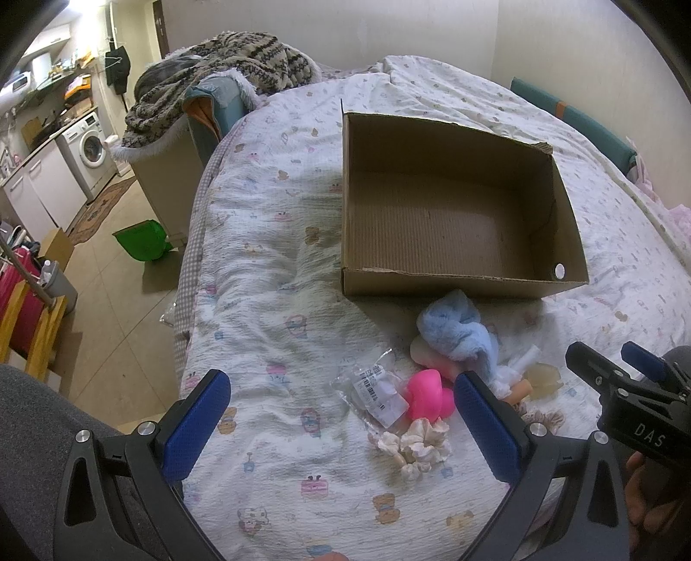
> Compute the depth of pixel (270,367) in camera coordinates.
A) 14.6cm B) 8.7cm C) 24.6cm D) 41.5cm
C) 24.6cm
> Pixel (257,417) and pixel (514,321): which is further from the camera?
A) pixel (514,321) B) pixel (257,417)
A) pixel (514,321)
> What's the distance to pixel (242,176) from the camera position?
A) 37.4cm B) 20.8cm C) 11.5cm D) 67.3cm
A) 37.4cm
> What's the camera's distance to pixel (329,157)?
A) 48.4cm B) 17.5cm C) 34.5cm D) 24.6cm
A) 48.4cm
